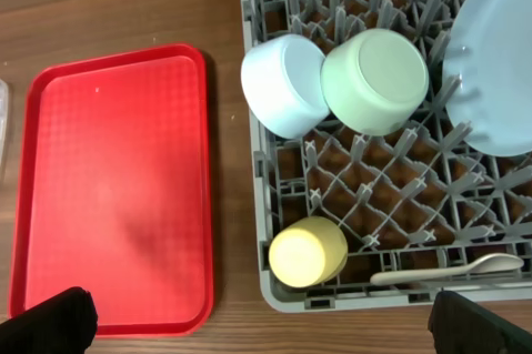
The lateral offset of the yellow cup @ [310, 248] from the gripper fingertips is 5 centimetres to the right.
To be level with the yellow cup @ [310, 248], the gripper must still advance 21 centimetres.
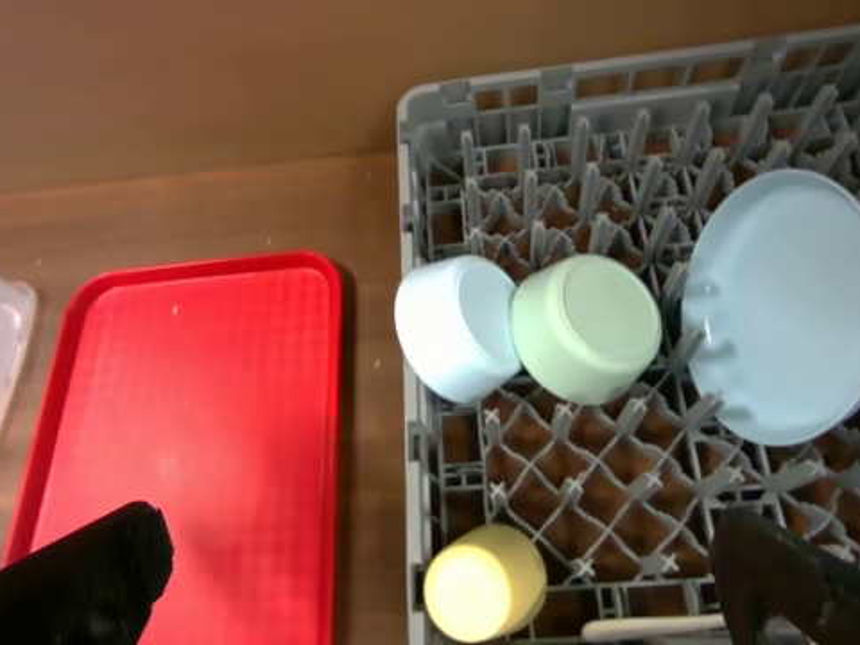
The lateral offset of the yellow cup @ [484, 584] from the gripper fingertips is 3 centimetres to the right.
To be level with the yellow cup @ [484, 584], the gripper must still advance 19 centimetres.
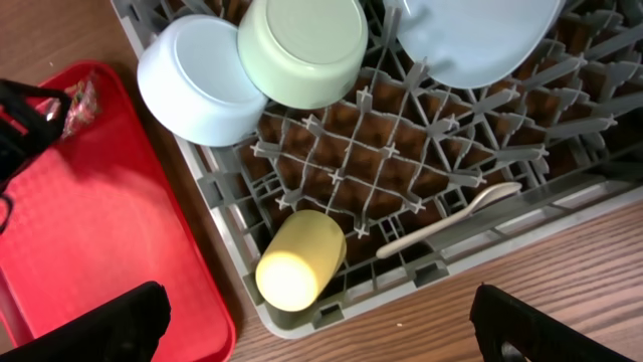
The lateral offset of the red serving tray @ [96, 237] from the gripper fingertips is 29 centimetres to the left.
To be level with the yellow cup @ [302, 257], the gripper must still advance 15 centimetres.
